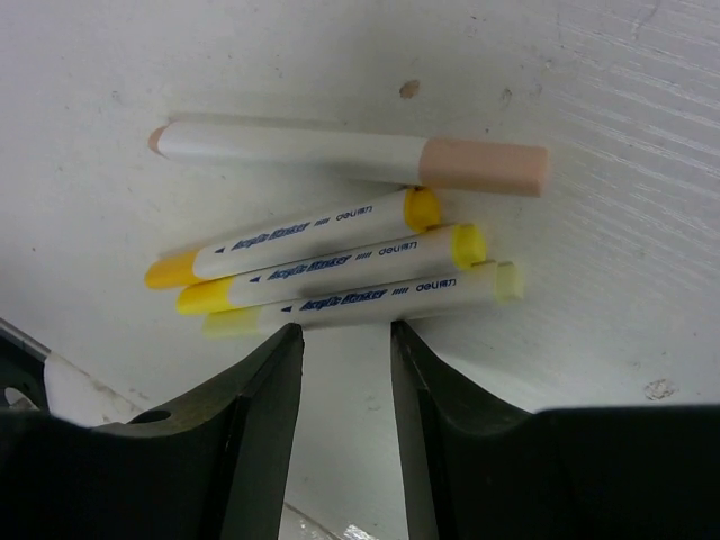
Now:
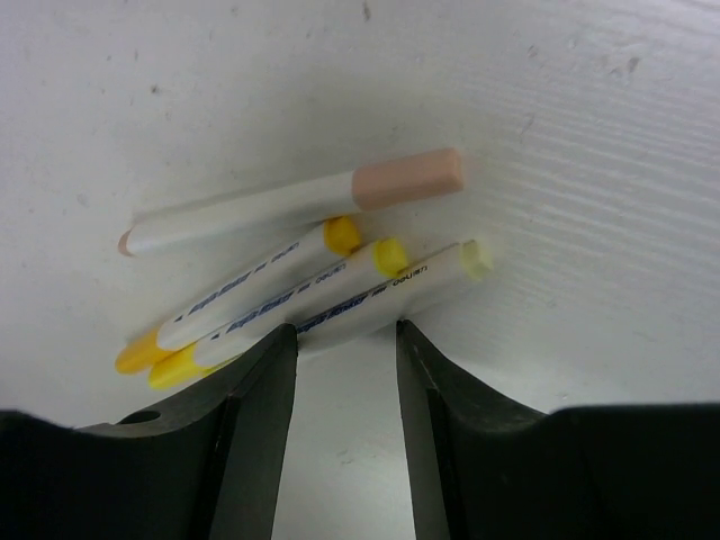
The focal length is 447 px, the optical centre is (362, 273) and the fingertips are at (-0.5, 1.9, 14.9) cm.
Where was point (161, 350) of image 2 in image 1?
[195, 277]
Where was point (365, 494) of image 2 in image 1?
[388, 444]
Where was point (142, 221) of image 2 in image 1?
[180, 120]
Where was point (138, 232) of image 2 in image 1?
[174, 132]
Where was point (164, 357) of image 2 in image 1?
[198, 282]
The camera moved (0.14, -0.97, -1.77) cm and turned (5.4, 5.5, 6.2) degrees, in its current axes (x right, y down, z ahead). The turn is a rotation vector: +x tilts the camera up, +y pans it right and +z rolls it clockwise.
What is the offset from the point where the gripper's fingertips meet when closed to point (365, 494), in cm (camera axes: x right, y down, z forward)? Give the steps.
Same point in image 1: (388, 444)
Lens distortion: small
Without the rotation = (388, 444) rotated by (-5.4, -5.5, -6.2) degrees = (367, 492)
Shift in x = 367 − 365 = 2 px, too small to triangulate
Estimated depth ≈ 18.5 cm
Right of the camera ≈ 0.1 cm
Down from the camera ≈ 9.3 cm
Offset = (right, down, depth) − fingertips = (0.1, 9.3, 18.5) − (-0.5, 1.9, 14.9) = (0.6, 7.4, 3.6) cm
Would the fingertips close on that exact spot? no
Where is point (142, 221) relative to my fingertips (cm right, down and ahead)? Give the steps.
Same point in image 1: (180, 120)
Lens distortion: small
Without the rotation = (180, 120) rotated by (-5.4, -5.5, -6.2) degrees = (120, 183)
Shift in y = 183 − 221 = -38 px
Pixels from centre = 183 − 273 = -90 px
Depth = (focal length × move down − pixels from centre × move ahead) ÷ shift = (447 × (-0.97) − (-90) × (-1.77)) ÷ (-38) = (-433.59 − 159.3) ÷ (-38) = -592.89 ÷ (-38) = 15.6 cm
Right of the camera = (x − centre x) × depth ÷ focal length = (142 − 362) × 15.6 ÷ 447 = -7.7 cm
Down from the camera = (y − centre y) × depth ÷ focal length = (221 − 273) × 15.6 ÷ 447 = -1.8 cm
Offset = (right, down, depth) − fingertips = (-7.7, -1.8, 15.6) − (-0.5, 1.9, 14.9) = (-7.2, -3.7, 0.7) cm
Would the fingertips close on that exact spot? no
